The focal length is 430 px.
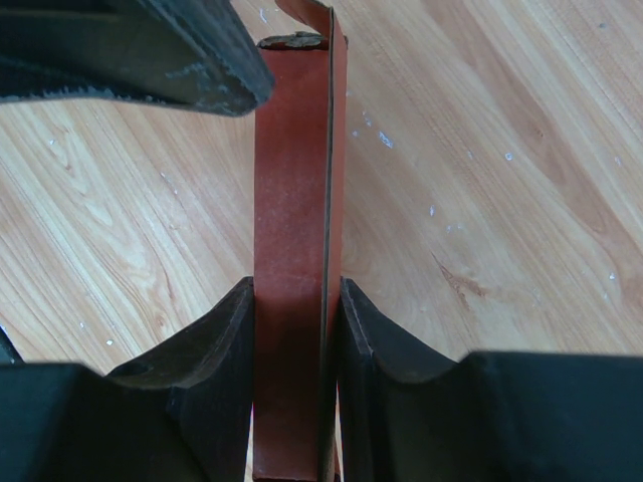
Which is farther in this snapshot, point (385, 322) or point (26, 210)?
point (26, 210)

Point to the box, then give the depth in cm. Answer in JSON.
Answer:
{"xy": [295, 181], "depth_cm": 11.7}

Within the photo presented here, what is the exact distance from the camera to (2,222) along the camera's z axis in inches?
8.10

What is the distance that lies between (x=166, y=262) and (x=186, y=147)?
2.20 inches

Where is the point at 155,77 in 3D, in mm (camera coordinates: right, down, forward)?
(-25, -24, 63)

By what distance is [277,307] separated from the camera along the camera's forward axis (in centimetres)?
11.9

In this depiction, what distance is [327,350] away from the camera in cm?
12.0

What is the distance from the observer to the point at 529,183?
193 millimetres

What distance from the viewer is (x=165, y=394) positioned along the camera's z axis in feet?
0.152

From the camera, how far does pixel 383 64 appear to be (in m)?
0.192

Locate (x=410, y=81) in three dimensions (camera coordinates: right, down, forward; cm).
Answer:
(3.9, -7.0, 19.2)

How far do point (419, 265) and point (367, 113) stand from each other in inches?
2.83

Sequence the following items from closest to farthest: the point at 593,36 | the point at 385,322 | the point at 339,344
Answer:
the point at 385,322 < the point at 339,344 < the point at 593,36

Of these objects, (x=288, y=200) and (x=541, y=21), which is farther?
(x=541, y=21)

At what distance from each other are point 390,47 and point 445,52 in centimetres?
2.4

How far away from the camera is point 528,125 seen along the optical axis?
0.191m

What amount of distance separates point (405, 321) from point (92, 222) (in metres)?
0.157

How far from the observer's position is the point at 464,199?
195 millimetres
